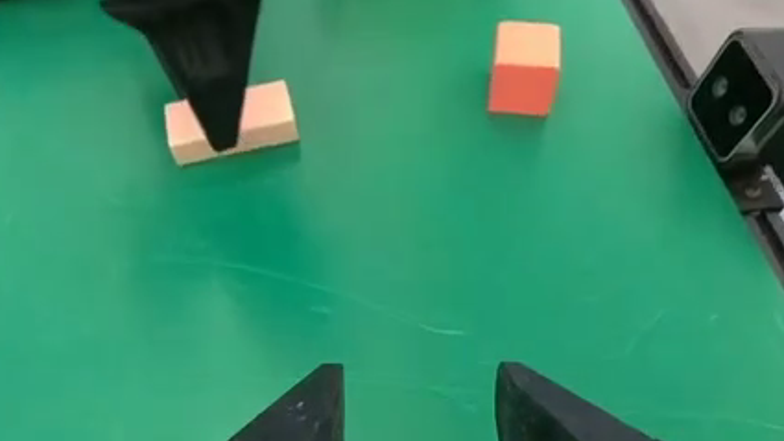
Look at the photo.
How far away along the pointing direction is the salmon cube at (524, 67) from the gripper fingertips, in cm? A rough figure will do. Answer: Roughly 19 cm
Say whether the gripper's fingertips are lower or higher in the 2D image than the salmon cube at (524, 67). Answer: Lower
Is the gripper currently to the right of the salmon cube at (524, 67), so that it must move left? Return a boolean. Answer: False
